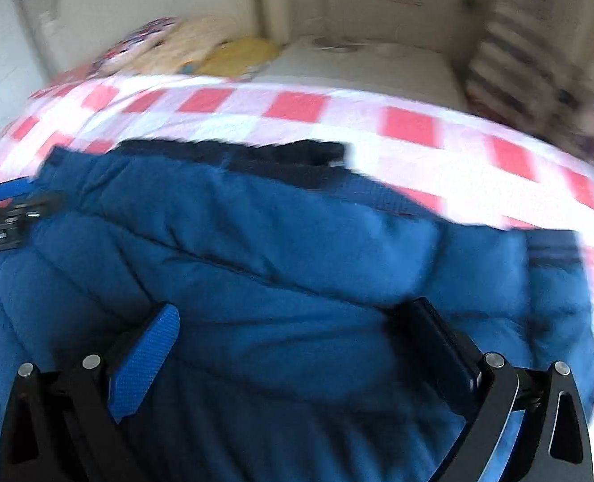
Checking the padded dark-blue quilted jacket near (293, 270) against the red-and-white checked bed near (409, 123), the one with less depth is the padded dark-blue quilted jacket.
The straight-line distance between the red-and-white checked bed near (409, 123) and the padded dark-blue quilted jacket near (293, 270) is 0.20 m.
Relative to the camera, point (252, 51) sits at a depth of 0.70 m.
Taking depth into account, point (372, 422) and point (107, 425) are 0.08 m apart.
The camera depth at point (367, 405) is 0.08 m.
